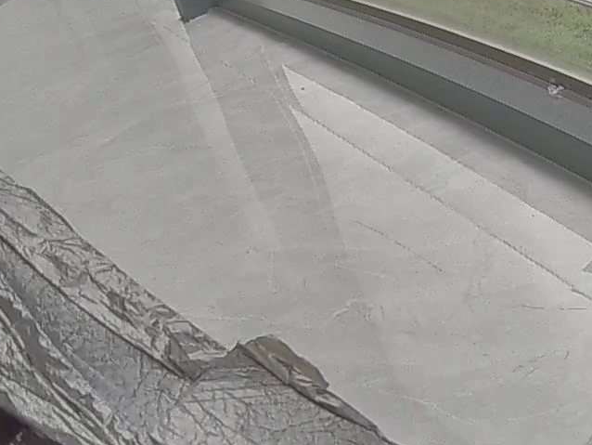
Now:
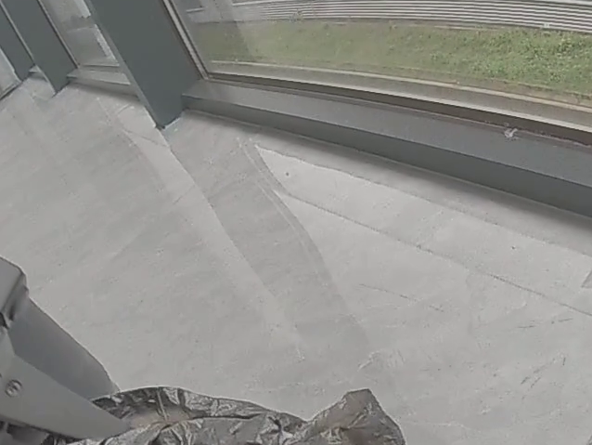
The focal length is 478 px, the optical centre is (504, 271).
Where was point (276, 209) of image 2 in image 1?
[283, 123]
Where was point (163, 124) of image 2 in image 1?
[188, 18]
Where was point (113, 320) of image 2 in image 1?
[87, 209]
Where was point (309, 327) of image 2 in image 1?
[288, 257]
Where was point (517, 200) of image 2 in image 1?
[547, 165]
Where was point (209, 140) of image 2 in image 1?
[230, 41]
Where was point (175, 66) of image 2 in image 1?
out of view
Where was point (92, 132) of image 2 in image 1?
[117, 15]
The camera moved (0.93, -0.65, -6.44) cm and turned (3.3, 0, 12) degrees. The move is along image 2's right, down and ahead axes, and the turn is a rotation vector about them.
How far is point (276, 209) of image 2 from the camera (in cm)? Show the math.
In image 1: (283, 123)
Lens distortion: too large to triangulate
Depth by eye: about 66.7 cm
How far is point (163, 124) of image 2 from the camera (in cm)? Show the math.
In image 1: (188, 18)
Lens distortion: too large to triangulate
Depth by eye: about 96.8 cm
